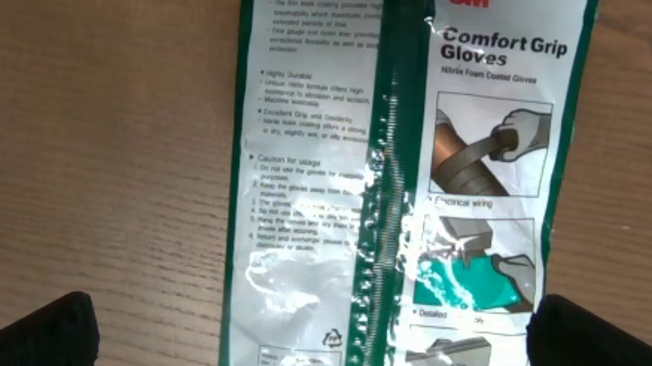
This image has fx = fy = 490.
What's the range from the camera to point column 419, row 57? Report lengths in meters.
0.180 meters.
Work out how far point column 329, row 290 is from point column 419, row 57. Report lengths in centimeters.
9.9 centimeters.
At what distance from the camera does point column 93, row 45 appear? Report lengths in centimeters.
19.3 centimeters.
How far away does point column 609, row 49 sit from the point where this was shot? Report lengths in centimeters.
19.9 centimeters.
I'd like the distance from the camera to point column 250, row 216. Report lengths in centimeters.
19.5 centimeters.
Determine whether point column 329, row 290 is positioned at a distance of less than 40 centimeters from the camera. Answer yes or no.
Yes.
